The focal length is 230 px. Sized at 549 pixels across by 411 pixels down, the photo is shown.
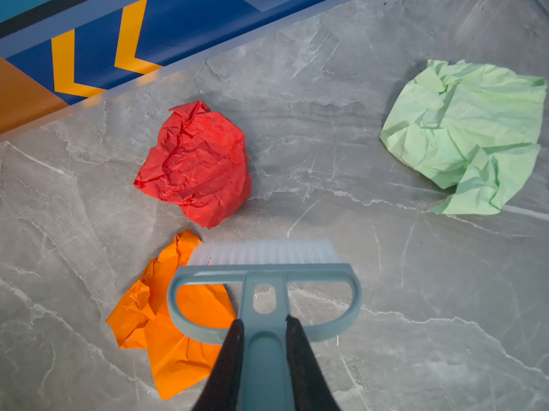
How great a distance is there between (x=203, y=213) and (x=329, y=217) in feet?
0.35

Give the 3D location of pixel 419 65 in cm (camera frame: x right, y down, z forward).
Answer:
(14.1, -12.9, 22.9)

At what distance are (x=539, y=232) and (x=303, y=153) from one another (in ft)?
0.63

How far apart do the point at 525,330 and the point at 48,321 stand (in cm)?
39.8

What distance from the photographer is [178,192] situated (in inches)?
7.88

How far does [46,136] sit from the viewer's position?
0.26 meters

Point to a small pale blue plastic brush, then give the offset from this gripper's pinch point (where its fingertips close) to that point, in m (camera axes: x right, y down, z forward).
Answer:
[264, 273], offset (0.000, -0.017, 0.016)

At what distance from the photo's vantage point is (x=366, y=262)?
196 mm

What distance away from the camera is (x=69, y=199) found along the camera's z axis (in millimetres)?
242

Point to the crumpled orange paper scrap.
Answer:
[171,331]

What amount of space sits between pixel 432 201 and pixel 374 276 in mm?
77

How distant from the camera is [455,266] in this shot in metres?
0.19

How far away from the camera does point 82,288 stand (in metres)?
0.22

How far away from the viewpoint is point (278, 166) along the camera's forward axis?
224 millimetres

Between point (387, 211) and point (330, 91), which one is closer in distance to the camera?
point (387, 211)

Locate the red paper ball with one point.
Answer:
[197,164]

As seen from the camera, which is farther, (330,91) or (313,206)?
(330,91)

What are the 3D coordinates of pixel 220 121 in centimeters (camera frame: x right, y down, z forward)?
(-5.2, -7.5, 21.8)

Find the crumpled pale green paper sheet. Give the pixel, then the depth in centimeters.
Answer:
[465, 138], 19.2 centimeters

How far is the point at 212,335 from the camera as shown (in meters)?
0.10

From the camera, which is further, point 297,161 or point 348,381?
point 297,161
